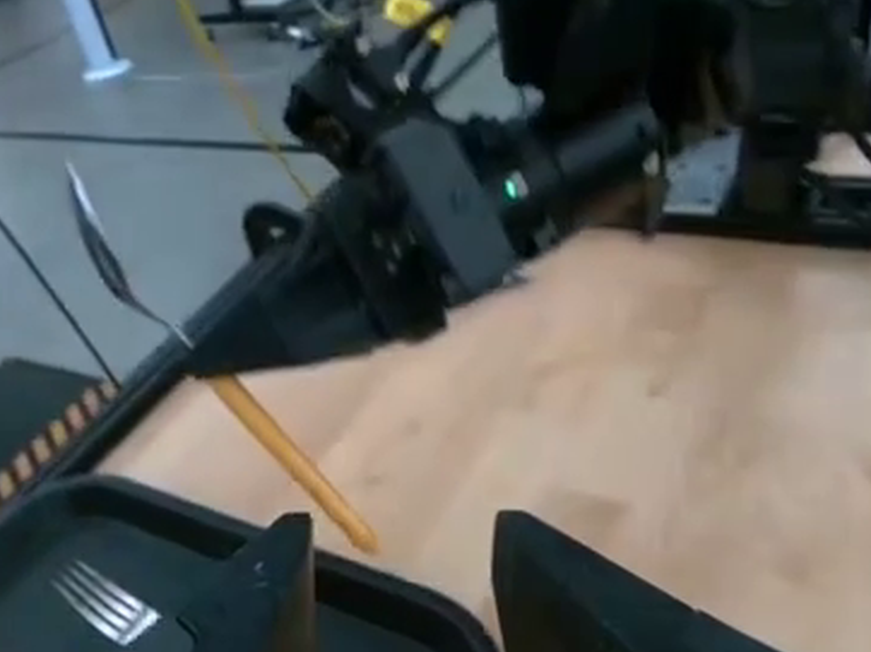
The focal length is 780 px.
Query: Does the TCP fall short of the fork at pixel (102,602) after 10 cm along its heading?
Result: yes
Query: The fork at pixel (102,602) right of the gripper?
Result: no
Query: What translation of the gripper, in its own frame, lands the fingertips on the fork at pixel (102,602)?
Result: left by 15.4 cm, down by 21.2 cm and forward by 31.2 cm
